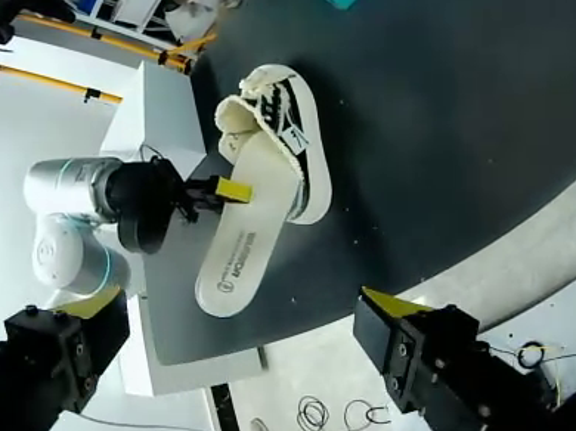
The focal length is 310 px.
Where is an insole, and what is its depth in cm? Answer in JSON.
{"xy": [237, 259], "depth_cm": 31.9}
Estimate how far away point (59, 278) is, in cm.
37.7
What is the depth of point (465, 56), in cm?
25.6
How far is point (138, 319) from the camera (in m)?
1.166
